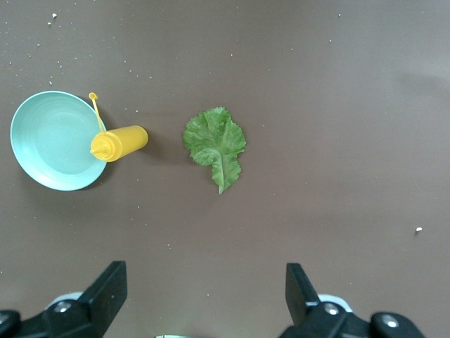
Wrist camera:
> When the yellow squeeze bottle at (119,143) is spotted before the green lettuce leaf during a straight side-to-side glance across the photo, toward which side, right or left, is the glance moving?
right
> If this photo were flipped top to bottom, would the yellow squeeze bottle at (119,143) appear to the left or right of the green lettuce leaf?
left
